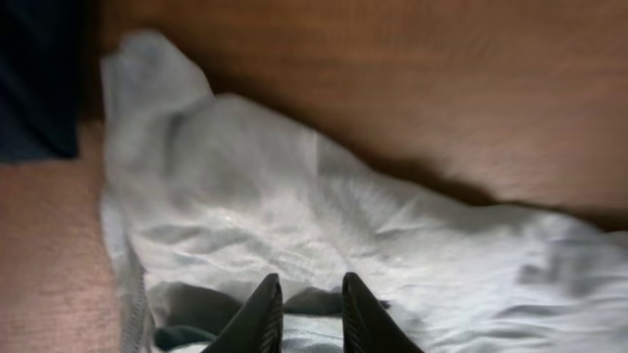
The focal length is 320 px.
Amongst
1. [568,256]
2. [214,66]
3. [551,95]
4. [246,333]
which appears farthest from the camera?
[568,256]

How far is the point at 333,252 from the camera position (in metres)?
0.136

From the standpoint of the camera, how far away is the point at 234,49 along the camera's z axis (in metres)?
0.123

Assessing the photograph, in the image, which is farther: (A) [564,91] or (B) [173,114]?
(A) [564,91]

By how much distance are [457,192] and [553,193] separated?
5.5 centimetres

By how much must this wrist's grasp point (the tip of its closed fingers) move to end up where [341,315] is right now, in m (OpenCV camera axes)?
(0.014, 0.034, 0.062)

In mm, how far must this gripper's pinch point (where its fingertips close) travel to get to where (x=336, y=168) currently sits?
50

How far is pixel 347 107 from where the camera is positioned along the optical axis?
13.7cm

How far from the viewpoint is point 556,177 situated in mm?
163

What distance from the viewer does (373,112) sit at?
0.455ft

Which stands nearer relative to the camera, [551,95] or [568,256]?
[551,95]

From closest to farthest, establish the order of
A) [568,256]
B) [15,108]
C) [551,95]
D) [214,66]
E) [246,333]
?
[246,333] → [15,108] → [214,66] → [551,95] → [568,256]

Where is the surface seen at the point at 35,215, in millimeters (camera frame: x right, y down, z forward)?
(-121, 16, 136)

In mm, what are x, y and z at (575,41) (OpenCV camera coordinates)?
(114, -60, 138)

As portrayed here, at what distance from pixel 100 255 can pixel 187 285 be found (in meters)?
0.046

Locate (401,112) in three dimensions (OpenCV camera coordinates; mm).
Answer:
(38, -29, 140)

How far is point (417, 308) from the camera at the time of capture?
0.524ft

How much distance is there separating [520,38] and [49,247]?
0.228 metres

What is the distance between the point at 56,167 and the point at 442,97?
0.166 metres

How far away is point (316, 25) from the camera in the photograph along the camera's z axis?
12.3cm

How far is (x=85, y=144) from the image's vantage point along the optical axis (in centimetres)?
12.9

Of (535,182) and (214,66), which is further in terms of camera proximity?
(535,182)

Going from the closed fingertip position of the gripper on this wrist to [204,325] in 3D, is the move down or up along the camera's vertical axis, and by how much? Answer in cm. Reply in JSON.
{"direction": "down", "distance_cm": 3.4}

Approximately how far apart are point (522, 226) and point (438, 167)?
0.172 feet

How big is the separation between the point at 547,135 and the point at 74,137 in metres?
0.204

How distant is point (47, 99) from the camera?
4.05 inches

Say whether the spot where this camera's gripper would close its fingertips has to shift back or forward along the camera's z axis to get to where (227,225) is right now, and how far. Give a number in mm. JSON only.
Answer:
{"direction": "forward", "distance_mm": 28}
